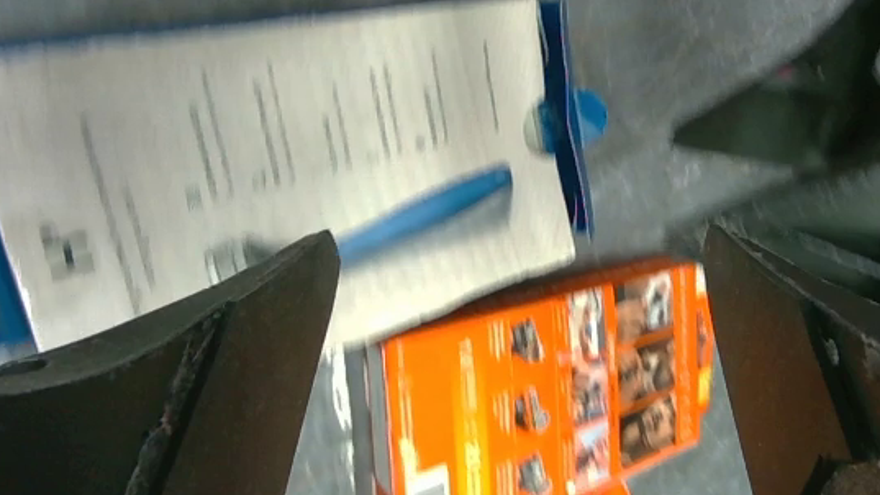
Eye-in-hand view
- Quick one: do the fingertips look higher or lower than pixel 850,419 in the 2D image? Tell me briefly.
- In the 2D image, the fingertips appear higher than pixel 850,419.
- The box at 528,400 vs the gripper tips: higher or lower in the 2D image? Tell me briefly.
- In the 2D image, the box at 528,400 appears lower than the gripper tips.
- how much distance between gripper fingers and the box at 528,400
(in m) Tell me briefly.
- approx 0.157 metres
